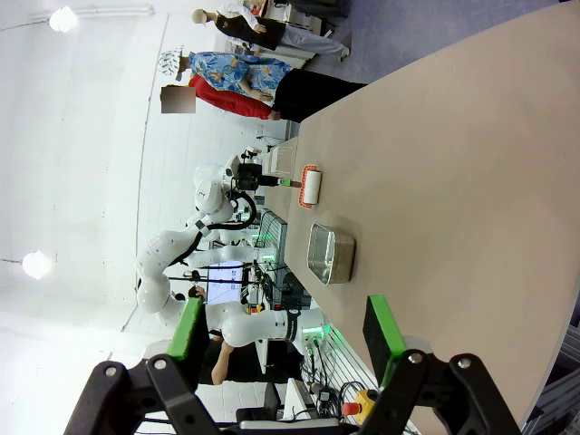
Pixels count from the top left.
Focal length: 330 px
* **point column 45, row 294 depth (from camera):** 3712 mm
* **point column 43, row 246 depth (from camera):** 3645 mm
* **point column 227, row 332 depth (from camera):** 1111 mm
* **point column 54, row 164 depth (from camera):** 3575 mm
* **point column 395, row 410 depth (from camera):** 76 mm
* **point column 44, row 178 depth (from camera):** 3557 mm
